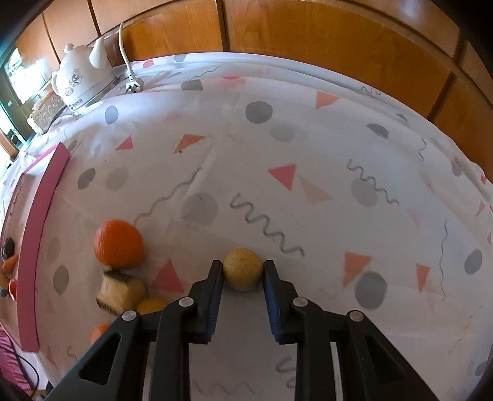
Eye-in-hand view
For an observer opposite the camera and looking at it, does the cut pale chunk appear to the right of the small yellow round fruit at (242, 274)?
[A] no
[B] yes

[B] yes

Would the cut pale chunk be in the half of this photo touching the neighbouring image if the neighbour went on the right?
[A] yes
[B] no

[B] no

